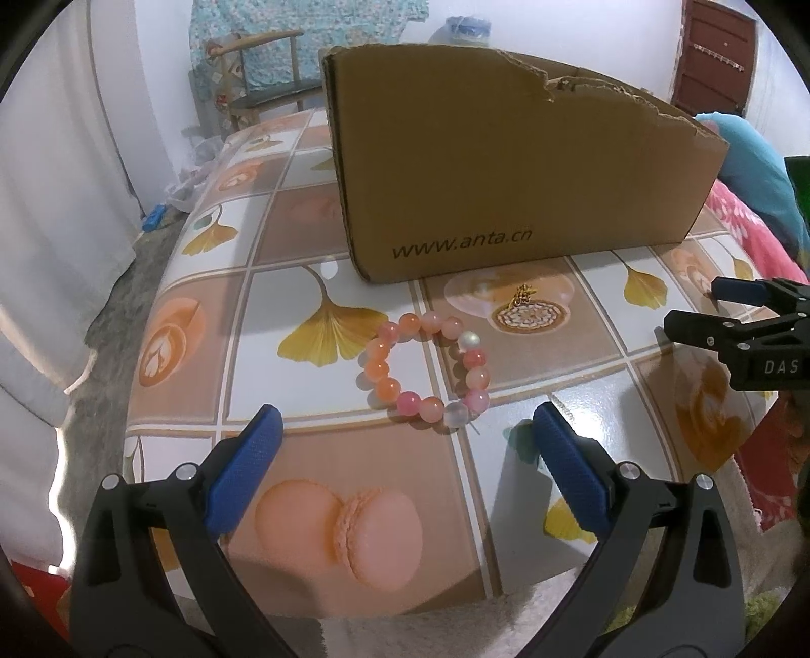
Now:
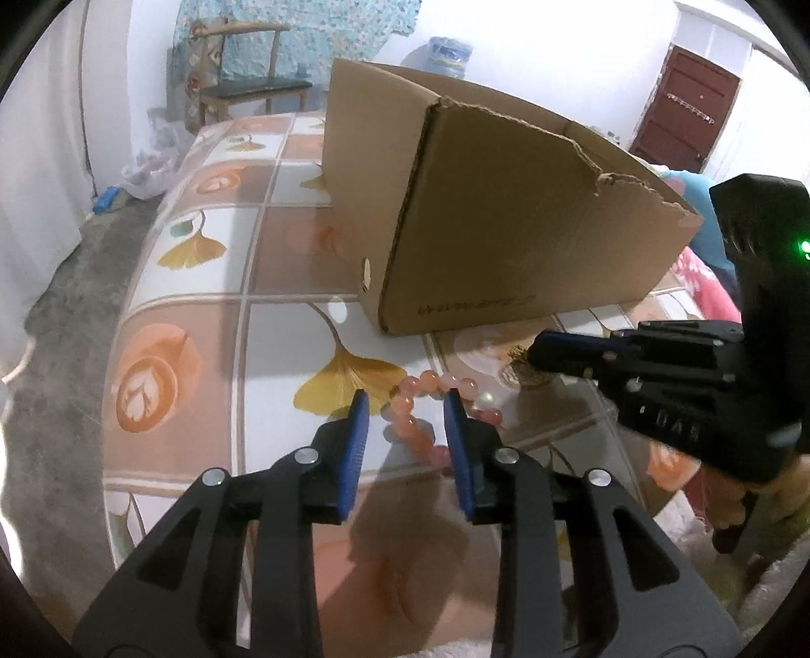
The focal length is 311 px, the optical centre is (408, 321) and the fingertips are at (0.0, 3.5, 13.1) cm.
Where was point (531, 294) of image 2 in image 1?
[525, 230]
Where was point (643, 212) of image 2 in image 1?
[637, 127]
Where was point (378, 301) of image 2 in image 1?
[350, 249]
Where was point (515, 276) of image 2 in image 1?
[493, 207]
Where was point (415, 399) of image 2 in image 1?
[395, 344]
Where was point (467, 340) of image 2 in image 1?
[459, 284]
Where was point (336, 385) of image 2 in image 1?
[317, 333]
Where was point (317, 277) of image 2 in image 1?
[315, 242]
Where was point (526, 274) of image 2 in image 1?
[506, 203]
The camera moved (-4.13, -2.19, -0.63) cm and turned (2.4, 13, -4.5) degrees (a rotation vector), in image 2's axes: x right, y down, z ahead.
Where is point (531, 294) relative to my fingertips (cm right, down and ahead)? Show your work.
Match in image 1: (525, 230)
Lens distortion: small
Without the rotation = (525, 230) rotated by (-2.4, -13, 4.5) degrees = (455, 255)
Disparity in x = 455 - 531 = -76 px
Pixels from centre = 455 - 408 = 47 px
Depth = (focal length * move right - pixels from centre * move ahead) / disparity = (311 * (-4.13) - 47 * (-0.63)) / (-76) = (-1284.43 - (-29.61)) / (-76) = -1254.82 / (-76) = 16.5 cm
Right of the camera: about 6.9 cm
Down from the camera: about -1.5 cm
From the fingertips = (right, down, depth) - fingertips = (6.9, -1.5, 16.5) - (0.0, 3.5, 13.1) = (6.9, -5.0, 3.4) cm
Between the fingers? no
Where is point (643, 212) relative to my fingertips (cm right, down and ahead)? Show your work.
Match in image 1: (637, 127)
Lens distortion: significant, but it mostly cancels in the depth
Without the rotation = (637, 127) rotated by (-2.4, -13, 4.5) degrees = (550, 181)
Disparity in x = 550 - 643 = -93 px
Pixels from centre = 550 - 408 = 142 px
Depth = (focal length * move right - pixels from centre * move ahead) / disparity = (311 * (-4.13) - 142 * (-0.63)) / (-93) = (-1284.43 - (-89.46)) / (-93) = -1194.97 / (-93) = 12.8 cm
Right of the camera: about 13.0 cm
Down from the camera: about -6.0 cm
From the fingertips = (right, down, depth) - fingertips = (13.0, -6.0, 12.8) - (0.0, 3.5, 13.1) = (13.0, -9.5, -0.3) cm
Between the fingers? no
